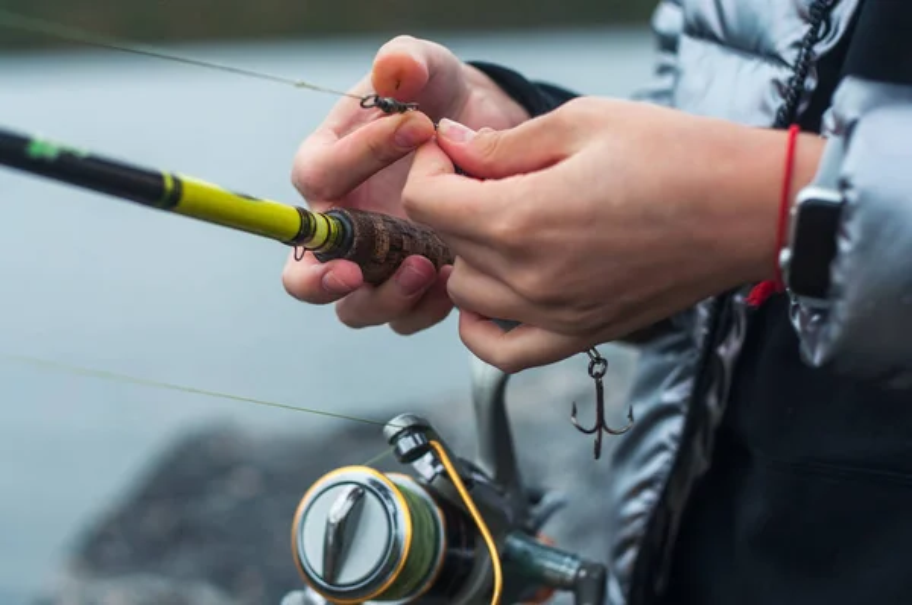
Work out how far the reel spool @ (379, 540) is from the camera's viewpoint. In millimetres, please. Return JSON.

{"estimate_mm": 577}

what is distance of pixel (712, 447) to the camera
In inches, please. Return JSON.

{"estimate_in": 25}

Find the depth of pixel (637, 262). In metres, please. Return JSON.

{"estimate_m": 0.49}

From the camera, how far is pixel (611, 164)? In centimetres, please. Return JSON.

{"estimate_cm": 48}

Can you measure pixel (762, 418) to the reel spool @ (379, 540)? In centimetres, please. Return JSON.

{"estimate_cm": 14}

